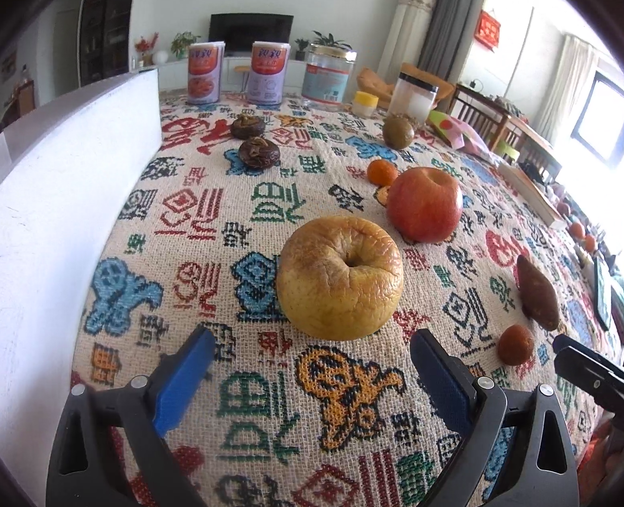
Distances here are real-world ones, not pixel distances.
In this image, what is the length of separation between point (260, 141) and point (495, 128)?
2141 mm

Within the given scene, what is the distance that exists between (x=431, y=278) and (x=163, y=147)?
1.038ft

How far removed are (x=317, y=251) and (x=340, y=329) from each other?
3.5cm

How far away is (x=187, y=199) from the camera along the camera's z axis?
7.31 inches

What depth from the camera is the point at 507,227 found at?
0.868 feet

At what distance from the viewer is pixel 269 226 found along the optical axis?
7.14 inches

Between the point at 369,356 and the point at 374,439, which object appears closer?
the point at 374,439

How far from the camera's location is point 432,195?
6.56 inches

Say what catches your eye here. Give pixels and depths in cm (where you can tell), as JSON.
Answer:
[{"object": "red apple", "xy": [425, 203], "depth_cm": 16.9}, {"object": "brown sweet potato", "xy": [537, 293]}, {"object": "white box", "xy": [53, 203]}, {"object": "small orange", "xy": [381, 172], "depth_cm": 24.0}, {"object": "small dark-orange fruit", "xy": [515, 343], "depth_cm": 12.6}, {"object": "wrinkled yellow apple", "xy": [340, 277], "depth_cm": 10.1}]

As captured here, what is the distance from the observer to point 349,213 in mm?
209

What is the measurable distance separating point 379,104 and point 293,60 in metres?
1.233

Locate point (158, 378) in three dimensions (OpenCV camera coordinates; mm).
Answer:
(-52, 42, 64)

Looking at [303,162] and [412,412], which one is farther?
[303,162]

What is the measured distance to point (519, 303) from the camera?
7.10 inches

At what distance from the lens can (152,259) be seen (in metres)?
0.142

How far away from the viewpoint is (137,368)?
0.317 ft

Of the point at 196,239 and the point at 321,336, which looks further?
the point at 196,239

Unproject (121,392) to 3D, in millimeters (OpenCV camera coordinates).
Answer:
(-61, 44, 52)
